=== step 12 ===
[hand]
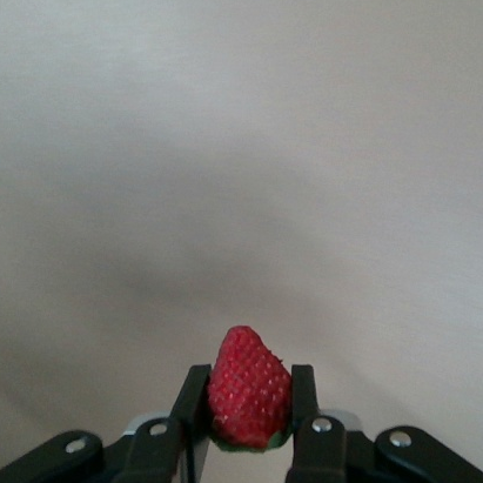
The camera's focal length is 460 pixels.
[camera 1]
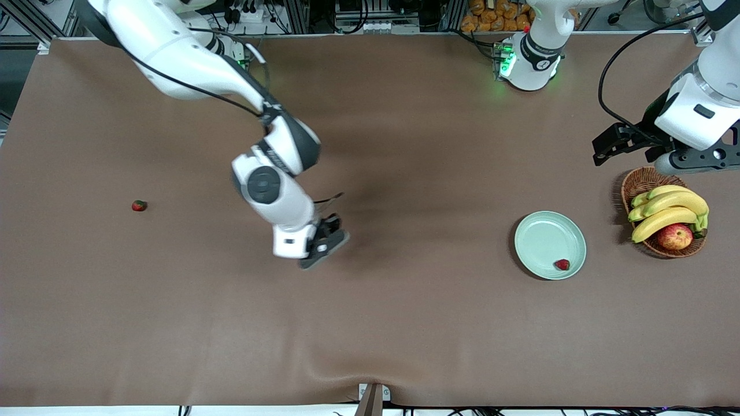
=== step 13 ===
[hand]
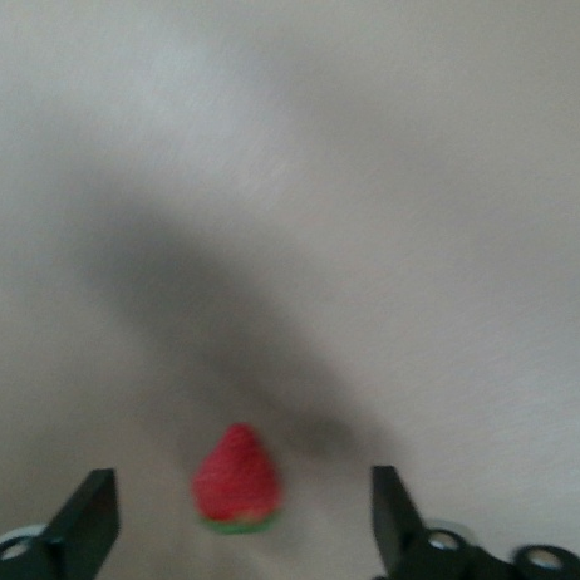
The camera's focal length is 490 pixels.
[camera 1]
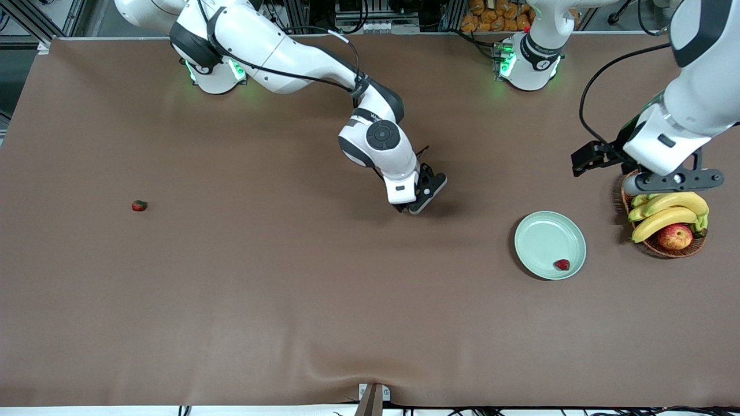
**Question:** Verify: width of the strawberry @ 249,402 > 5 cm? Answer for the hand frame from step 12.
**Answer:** No

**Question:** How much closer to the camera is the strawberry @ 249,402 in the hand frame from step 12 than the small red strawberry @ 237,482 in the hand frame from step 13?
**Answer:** 5.7 cm

